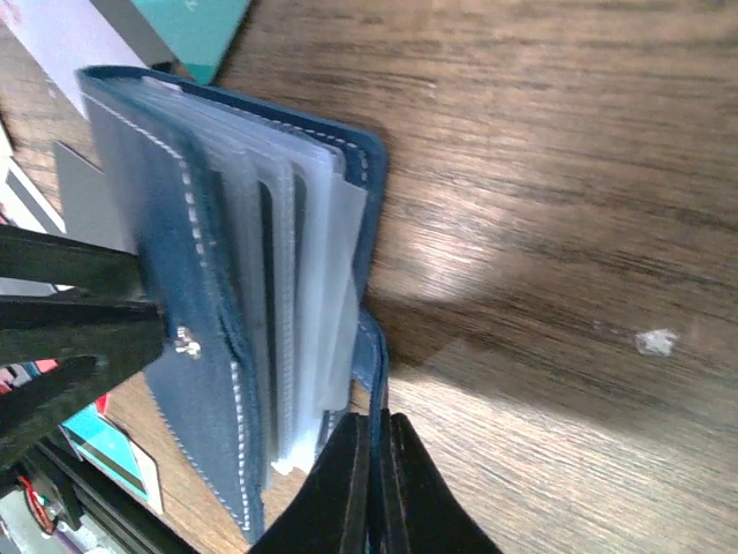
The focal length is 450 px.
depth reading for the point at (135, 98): 9.5 cm.
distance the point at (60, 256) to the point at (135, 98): 4.4 cm.
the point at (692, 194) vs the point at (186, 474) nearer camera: The point at (692, 194).
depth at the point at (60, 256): 10.9 cm.
